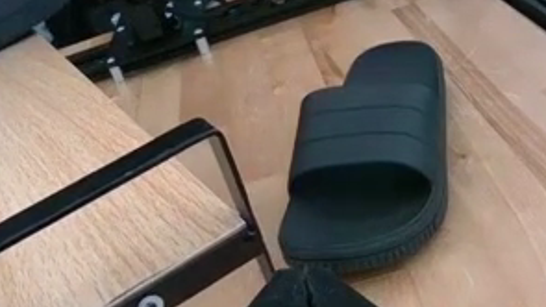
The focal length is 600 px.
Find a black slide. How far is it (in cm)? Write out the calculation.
Position in the image: (367, 178)
Edges: (293, 158), (445, 158)
Apparent size = 445 - 293 = 152 px
Actual size ~ 9.3 cm
Depth = focal length * actual size / apparent size = 600 * 9.3 / 152 = 36.7 cm
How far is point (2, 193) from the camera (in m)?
0.229
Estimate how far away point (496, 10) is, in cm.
60.7
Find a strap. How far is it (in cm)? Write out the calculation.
Position in the image: (367, 124)
Edges: (296, 140), (437, 129)
Apparent size = sqrt((437 - 296)**2 + (140 - 129)**2) = 141 px
Actual size ~ 8.8 cm
Depth = focal length * actual size / apparent size = 600 * 8.8 / 141 = 37.4 cm
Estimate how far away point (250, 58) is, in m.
0.682
